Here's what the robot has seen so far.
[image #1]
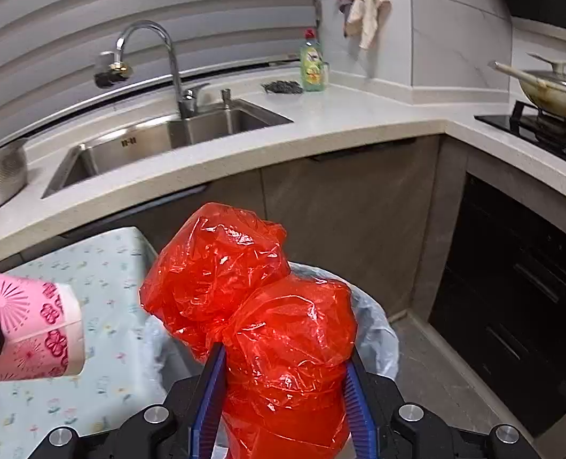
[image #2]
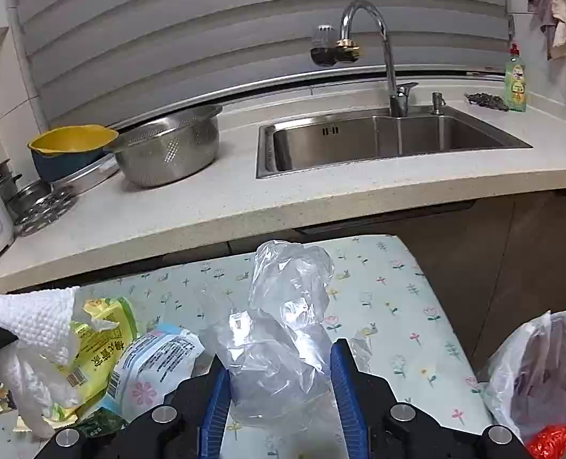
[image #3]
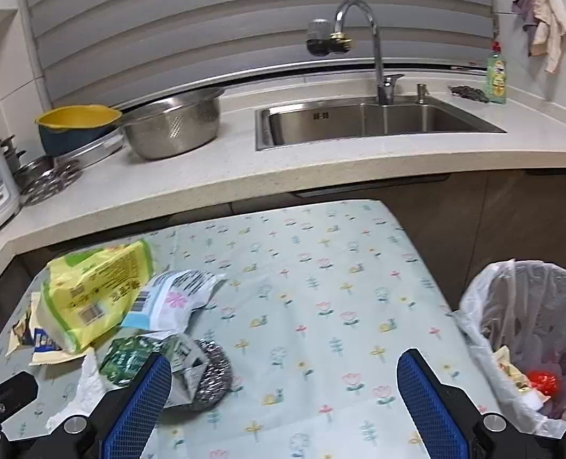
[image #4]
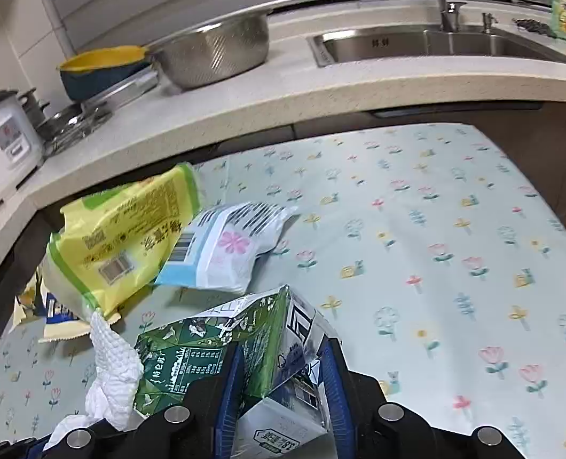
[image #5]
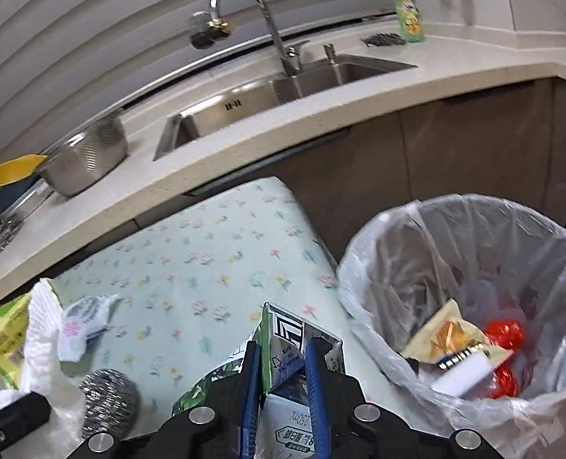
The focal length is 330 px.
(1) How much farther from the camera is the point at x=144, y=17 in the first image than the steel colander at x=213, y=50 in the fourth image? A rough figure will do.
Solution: 324 millimeters.
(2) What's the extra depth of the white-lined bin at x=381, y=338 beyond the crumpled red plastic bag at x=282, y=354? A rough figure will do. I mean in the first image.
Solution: About 213 millimeters.
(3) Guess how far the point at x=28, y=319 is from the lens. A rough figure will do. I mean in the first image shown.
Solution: About 124 millimeters.
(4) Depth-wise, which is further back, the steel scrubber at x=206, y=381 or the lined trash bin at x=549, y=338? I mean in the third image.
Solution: The lined trash bin.
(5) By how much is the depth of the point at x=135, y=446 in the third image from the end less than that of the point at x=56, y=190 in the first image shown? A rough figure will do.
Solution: 519 millimeters.
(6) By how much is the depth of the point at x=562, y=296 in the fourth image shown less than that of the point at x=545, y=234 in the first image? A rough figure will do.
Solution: 403 millimeters.
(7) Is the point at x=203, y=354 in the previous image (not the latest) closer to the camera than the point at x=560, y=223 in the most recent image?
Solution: Yes.
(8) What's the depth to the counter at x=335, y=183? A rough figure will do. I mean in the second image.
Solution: About 496 millimeters.
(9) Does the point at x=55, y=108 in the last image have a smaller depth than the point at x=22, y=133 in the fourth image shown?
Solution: No.
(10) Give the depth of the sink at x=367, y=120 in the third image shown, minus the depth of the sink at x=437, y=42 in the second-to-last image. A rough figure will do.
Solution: 247 millimeters.
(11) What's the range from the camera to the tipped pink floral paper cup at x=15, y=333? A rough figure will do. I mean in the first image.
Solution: About 115 millimeters.
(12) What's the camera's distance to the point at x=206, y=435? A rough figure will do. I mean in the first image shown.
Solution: About 74 millimeters.
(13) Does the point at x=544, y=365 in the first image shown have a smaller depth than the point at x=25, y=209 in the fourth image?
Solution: No.
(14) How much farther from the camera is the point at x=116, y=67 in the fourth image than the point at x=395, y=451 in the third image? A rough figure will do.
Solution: 484 millimeters.
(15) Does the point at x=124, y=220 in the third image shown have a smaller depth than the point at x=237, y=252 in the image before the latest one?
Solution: No.
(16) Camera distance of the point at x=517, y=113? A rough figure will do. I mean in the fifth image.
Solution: About 606 millimeters.
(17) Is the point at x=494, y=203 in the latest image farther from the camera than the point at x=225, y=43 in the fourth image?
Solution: No.
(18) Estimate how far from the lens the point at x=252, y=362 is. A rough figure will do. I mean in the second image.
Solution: About 110 millimeters.
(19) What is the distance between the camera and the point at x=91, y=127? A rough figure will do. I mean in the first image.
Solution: About 916 millimeters.
